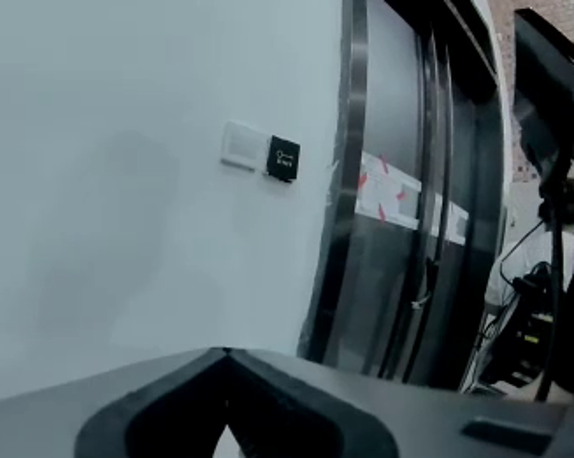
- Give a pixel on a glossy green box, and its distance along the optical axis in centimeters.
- No glossy green box in view
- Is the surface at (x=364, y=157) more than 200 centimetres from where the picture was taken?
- No
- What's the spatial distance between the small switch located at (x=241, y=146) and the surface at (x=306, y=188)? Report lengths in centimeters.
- 20.4 centimetres
